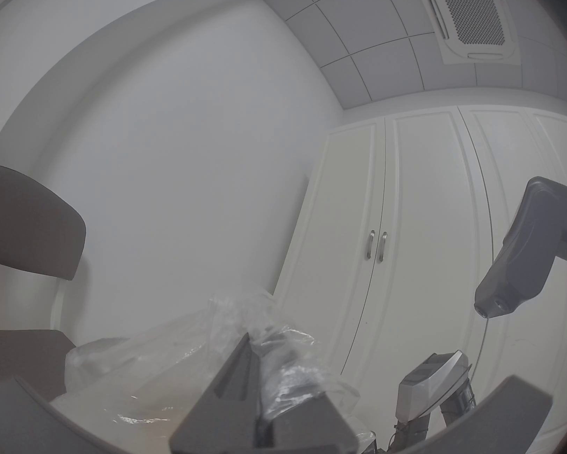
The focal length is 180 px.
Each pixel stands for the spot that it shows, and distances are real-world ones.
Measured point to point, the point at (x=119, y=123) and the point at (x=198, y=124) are 34.0 centimetres apart.
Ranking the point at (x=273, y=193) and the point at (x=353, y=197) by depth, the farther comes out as the point at (x=273, y=193).
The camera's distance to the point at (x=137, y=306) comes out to 51.9 centimetres.
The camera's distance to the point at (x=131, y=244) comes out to 51.7 centimetres.
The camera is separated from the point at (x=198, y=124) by 70.4 centimetres.
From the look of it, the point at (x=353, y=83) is 171.3 centimetres from the camera.
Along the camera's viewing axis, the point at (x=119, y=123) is 45.0 centimetres out.
